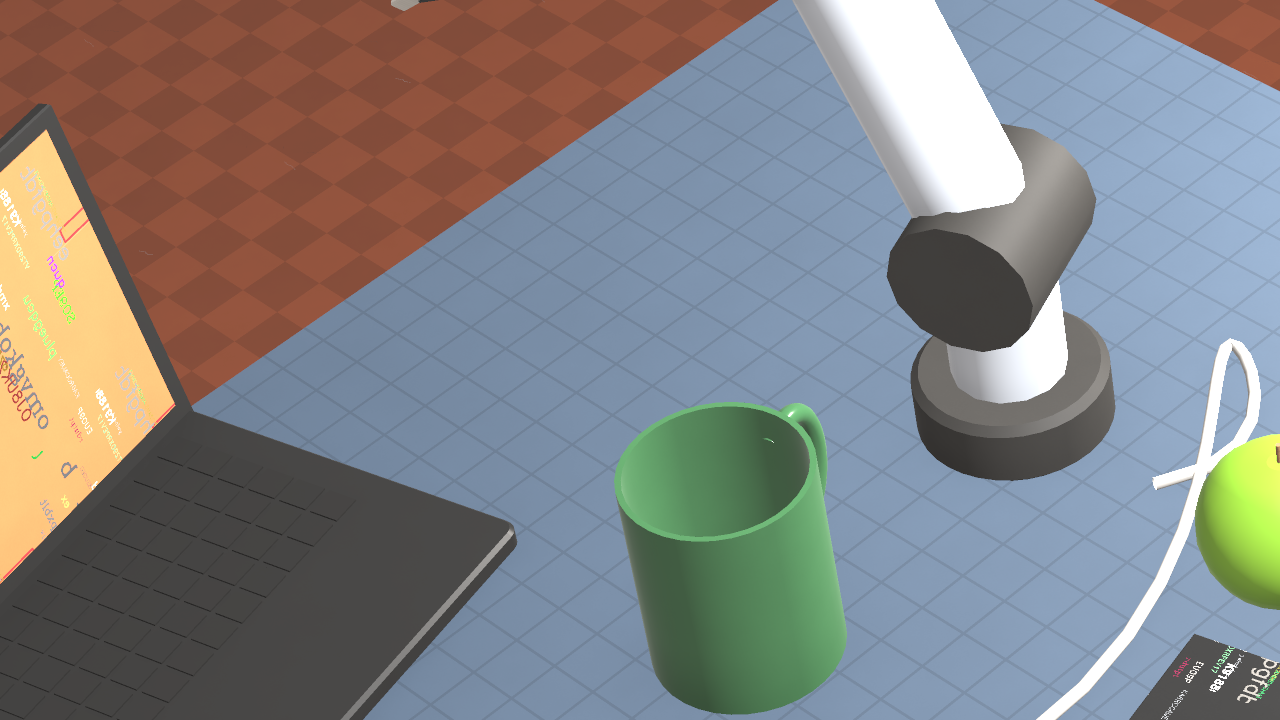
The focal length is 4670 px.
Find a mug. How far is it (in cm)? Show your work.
Pixel: (744, 586)
Edge pixels: (632, 569), (831, 547)
Size in the image = √((831 - 632)² + (569 - 547)²) = 200 px
True size ≈ 8.9 cm
Depth = focal length × true size / size in the image = 4670 × 8.9 / 200 = 207.8 cm
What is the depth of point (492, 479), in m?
2.254
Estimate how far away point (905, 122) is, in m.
2.093
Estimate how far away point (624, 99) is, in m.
3.771
